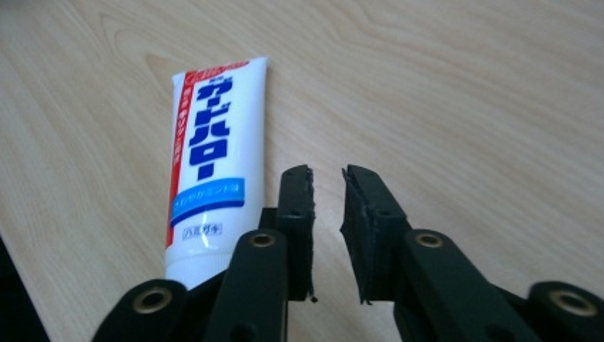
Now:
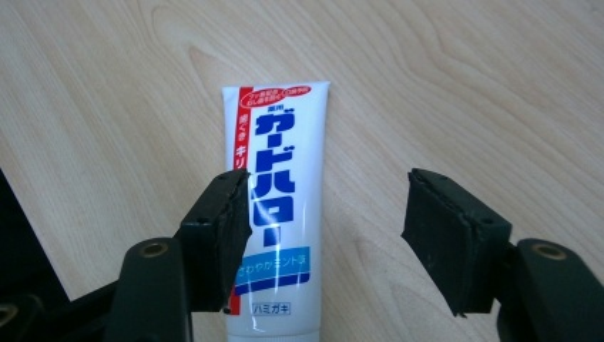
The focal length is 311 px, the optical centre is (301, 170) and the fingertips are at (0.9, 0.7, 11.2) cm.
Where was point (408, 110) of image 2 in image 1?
[344, 71]
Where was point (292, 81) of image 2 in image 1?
[233, 61]
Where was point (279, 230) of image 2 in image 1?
[213, 165]
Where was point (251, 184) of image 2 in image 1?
[188, 136]
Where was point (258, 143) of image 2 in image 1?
[199, 106]
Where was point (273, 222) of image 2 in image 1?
[207, 160]
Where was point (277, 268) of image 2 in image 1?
[208, 196]
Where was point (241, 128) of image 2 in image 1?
[184, 99]
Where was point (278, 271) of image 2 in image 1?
[210, 198]
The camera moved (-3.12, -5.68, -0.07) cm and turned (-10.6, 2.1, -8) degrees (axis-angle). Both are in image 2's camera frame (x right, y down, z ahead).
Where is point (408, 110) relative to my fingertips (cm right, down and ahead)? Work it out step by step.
Match in image 1: (344, 71)
Lens distortion: small
Without the rotation = (344, 71) rotated by (10.6, -2.1, 8) degrees = (354, 11)
Disparity in y = 11 - 110 = -99 px
Pixels from centre = 11 - 170 = -159 px
Depth = (focal length * move down - pixels from centre * move ahead) / disparity = (311 * (-5.68) - (-159) * (-0.07)) / (-99) = (-1766.48 - 11.13) / (-99) = -1777.61 / (-99) = 18.0 cm
Right of the camera = (x - centre x) * depth / focal length = (408 - 301) * 18.0 / 311 = 6.2 cm
Down from the camera = (y - centre y) * depth / focal length = (110 - 170) * 18.0 / 311 = -3.5 cm
Offset = (right, down, depth) - fingertips = (6.2, -3.5, 18.0) - (0.9, 0.7, 11.2) = (5.3, -4.2, 6.8) cm
If I closed now, would that point be between the fingertips? no
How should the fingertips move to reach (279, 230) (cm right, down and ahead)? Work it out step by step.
Match in image 1: (213, 165)
Lens distortion: small
Without the rotation = (213, 165) rotated by (10.6, -2.1, 8) degrees = (204, 93)
Disparity in y = 93 - 230 = -137 px
Pixels from centre = 93 - 170 = -77 px
Depth = (focal length * move down - pixels from centre * move ahead) / disparity = (311 * (-5.68) - (-77) * (-0.07)) / (-137) = (-1766.48 - 5.39) / (-137) = -1771.87 / (-137) = 12.9 cm
Right of the camera = (x - centre x) * depth / focal length = (279 - 301) * 12.9 / 311 = -0.9 cm
Down from the camera = (y - centre y) * depth / focal length = (230 - 170) * 12.9 / 311 = 2.5 cm
Offset = (right, down, depth) - fingertips = (-0.9, 2.5, 12.9) - (0.9, 0.7, 11.2) = (-1.8, 1.8, 1.7) cm
If I closed now, would that point be between the fingertips? no
